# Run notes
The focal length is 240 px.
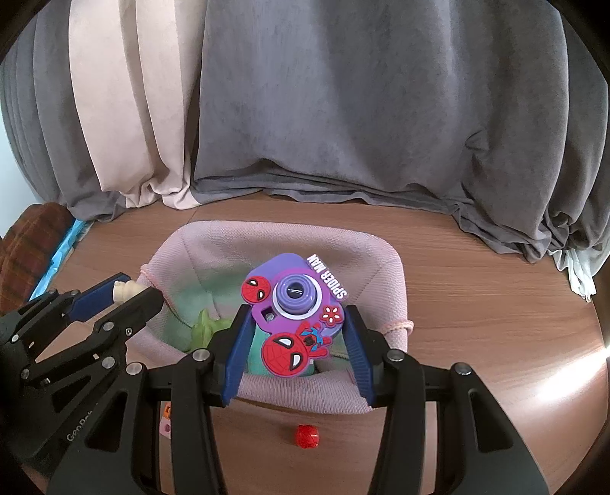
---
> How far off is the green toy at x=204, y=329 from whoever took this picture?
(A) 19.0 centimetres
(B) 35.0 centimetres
(A) 19.0 centimetres
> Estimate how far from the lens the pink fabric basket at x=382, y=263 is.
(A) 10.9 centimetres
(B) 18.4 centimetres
(B) 18.4 centimetres
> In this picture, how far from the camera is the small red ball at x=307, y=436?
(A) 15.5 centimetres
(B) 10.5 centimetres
(A) 15.5 centimetres
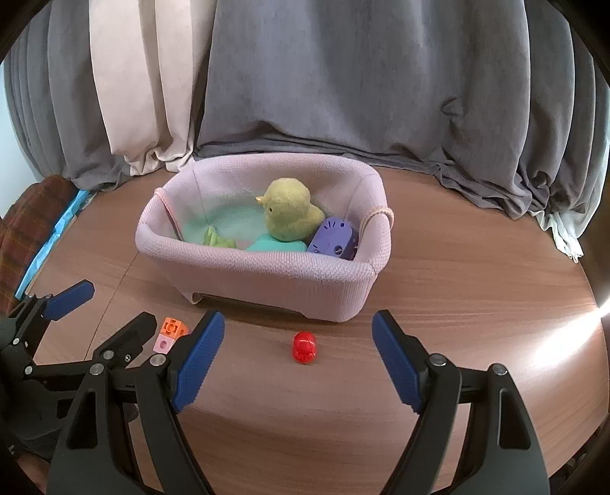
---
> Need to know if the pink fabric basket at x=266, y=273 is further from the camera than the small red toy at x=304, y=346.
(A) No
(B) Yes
(A) No
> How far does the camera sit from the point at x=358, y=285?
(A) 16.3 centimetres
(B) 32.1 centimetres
(A) 16.3 centimetres
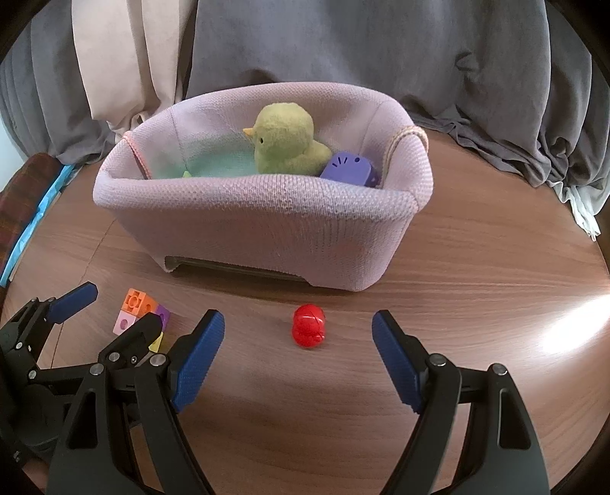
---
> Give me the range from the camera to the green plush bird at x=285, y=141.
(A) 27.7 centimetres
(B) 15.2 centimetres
(B) 15.2 centimetres
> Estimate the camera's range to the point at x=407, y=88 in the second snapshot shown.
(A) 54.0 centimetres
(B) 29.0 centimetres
(B) 29.0 centimetres
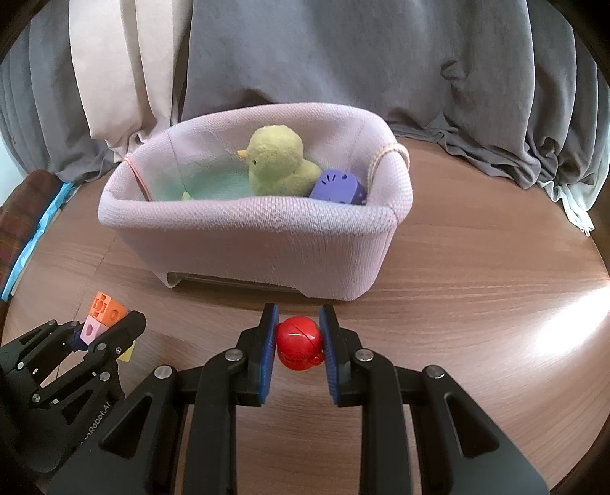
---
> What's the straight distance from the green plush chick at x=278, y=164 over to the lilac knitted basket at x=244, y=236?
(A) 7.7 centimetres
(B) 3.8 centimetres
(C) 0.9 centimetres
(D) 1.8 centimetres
(A) 7.7 centimetres
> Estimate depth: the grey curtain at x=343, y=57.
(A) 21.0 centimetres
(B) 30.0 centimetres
(B) 30.0 centimetres
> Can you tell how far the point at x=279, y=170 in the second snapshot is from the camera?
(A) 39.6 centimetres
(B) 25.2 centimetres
(B) 25.2 centimetres
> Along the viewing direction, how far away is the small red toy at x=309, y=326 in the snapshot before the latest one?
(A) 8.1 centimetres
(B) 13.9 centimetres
(B) 13.9 centimetres
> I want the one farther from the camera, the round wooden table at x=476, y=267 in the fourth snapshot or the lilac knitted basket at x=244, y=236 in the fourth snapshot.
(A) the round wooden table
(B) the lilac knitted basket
(A) the round wooden table
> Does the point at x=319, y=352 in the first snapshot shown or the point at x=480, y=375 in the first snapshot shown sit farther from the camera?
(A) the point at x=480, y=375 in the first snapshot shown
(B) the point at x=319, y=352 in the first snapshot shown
(A) the point at x=480, y=375 in the first snapshot shown
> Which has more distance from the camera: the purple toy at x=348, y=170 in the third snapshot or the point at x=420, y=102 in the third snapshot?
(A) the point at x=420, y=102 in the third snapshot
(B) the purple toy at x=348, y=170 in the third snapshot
(A) the point at x=420, y=102 in the third snapshot
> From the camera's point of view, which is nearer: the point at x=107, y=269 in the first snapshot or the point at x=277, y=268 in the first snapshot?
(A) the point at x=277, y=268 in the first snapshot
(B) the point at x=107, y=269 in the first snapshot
(A) the point at x=277, y=268 in the first snapshot
